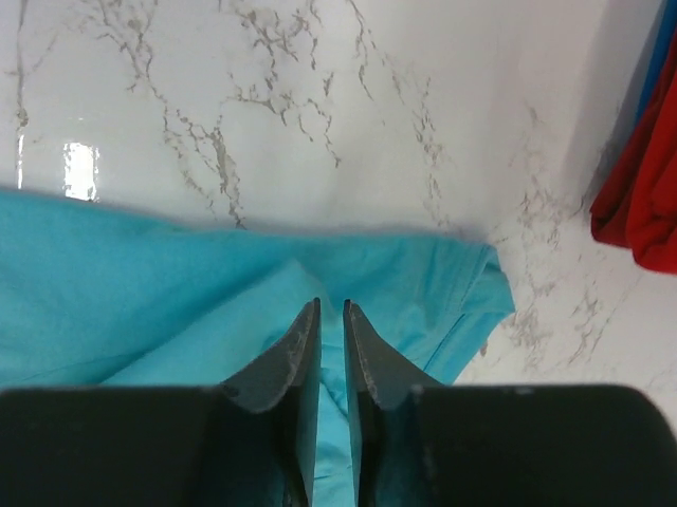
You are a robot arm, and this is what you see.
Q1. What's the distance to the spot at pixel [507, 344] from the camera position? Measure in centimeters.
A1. Approximately 24.5 cm.

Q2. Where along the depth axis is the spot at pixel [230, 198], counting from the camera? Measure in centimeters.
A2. 18.6 cm from the camera.

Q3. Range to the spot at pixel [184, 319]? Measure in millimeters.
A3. 192 mm from the camera.

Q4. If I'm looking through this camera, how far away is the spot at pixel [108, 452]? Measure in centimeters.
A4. It's about 3.1 cm away.

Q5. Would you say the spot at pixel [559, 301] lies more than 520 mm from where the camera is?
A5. Nope

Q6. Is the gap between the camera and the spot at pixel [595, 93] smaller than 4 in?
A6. Nope

